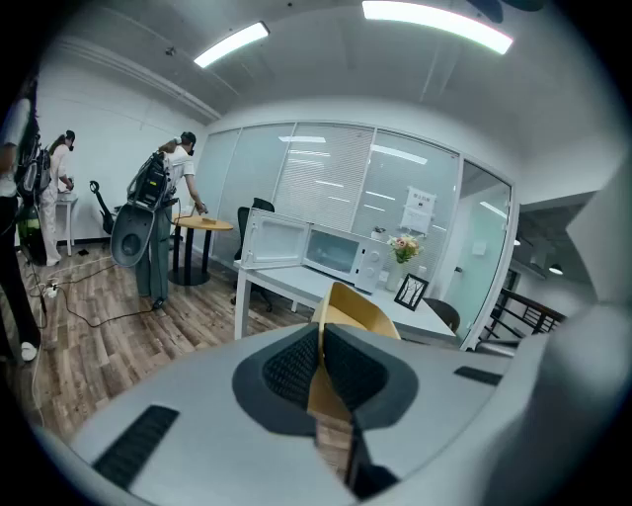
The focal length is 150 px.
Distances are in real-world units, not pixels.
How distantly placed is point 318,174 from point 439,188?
1.437m

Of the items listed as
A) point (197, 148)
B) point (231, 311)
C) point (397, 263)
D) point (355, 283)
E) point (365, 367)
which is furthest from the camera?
point (197, 148)

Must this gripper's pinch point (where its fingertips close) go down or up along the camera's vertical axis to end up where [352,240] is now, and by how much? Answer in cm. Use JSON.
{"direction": "up", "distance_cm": 11.2}

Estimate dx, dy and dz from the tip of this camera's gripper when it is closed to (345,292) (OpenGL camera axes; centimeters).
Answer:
(3.1, -0.2, -9.4)

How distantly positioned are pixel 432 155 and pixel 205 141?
156.30 inches

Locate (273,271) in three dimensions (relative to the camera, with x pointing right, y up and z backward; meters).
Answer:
(-0.203, -0.085, -0.657)

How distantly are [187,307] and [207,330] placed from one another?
386 mm

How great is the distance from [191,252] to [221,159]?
6.002 ft

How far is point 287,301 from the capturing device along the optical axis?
5.711 ft

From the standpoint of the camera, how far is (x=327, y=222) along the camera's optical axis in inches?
67.63

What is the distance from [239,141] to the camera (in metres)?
1.991

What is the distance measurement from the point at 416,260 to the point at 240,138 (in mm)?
3159

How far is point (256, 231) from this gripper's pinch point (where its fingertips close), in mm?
518

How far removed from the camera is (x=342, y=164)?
5.282ft

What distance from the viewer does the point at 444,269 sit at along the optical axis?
195.6 cm

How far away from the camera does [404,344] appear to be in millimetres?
71

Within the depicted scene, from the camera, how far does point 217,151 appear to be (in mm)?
2146

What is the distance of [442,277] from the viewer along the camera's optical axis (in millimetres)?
1973

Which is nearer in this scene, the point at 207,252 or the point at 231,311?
the point at 231,311

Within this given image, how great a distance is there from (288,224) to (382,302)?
555mm

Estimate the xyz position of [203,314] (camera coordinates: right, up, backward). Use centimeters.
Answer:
(-104.9, -57.5, -112.0)

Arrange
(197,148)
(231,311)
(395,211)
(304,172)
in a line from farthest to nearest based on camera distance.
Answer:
(197,148)
(304,172)
(395,211)
(231,311)

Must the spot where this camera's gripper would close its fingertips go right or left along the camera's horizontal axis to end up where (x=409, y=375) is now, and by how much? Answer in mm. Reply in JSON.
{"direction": "right", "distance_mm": 30}

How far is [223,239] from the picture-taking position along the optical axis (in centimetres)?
220.8

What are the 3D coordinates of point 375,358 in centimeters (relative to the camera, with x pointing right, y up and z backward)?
(2.8, -5.2, -6.1)

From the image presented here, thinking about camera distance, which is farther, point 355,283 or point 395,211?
point 395,211
